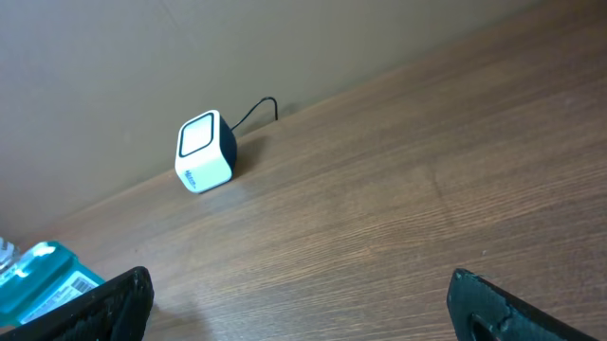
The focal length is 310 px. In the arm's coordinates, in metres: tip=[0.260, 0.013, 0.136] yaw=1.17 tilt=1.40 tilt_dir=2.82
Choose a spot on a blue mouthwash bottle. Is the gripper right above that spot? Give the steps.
Blue mouthwash bottle: at (45, 278)
Where the gripper would land: below the picture
Error right in the picture ≈ -0.287 m
Error up in the picture ≈ 0.115 m
Picture right, in the arm's axes = (cos(yaw), sin(yaw)) = (cos(1.17), sin(1.17)) = (0.390, 0.921)
Picture up, in the arm's axes = (-sin(yaw), cos(yaw)) = (-0.921, 0.390)
Move = error right × picture right + error up × picture up = -0.287 × (0.390, 0.921) + 0.115 × (-0.921, 0.390) = (-0.218, -0.219) m
Target = tip + move = (0.260, 0.013) + (-0.218, -0.219) = (0.042, -0.206) m
Distance to move = √((-0.218)² + (-0.219)²) = 0.309 m
Lined up (within 0.02 m)? 0.309 ≥ 0.02, so no
